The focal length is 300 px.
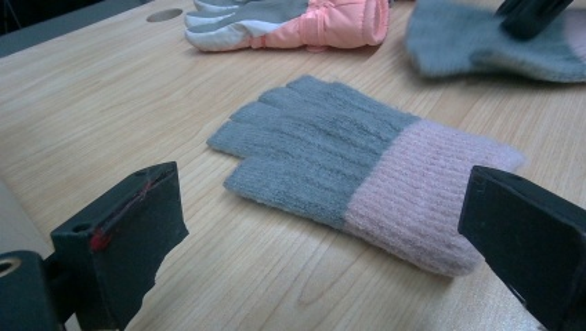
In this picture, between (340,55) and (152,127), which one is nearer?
(152,127)

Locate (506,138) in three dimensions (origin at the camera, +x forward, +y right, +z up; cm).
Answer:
(17.1, 12.2, 1.6)

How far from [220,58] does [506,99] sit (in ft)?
0.778

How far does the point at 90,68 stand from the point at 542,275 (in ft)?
1.255

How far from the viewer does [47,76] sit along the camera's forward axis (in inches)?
12.12

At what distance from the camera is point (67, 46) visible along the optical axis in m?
0.368

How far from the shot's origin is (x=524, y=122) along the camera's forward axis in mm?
178

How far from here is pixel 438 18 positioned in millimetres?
231

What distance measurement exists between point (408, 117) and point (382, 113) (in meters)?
0.015

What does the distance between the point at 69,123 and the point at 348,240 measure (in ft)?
0.776

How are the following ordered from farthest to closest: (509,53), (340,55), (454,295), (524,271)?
1. (340,55)
2. (509,53)
3. (454,295)
4. (524,271)

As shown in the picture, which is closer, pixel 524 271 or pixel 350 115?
pixel 524 271

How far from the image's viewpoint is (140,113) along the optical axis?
0.769ft

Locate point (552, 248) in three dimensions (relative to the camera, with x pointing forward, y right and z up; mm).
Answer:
(62, 54, -17)

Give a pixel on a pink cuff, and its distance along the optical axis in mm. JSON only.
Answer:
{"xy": [429, 193], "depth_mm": 131}

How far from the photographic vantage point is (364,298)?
0.386 ft

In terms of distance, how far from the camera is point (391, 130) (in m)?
0.167

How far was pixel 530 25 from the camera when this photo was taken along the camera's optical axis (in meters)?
0.197
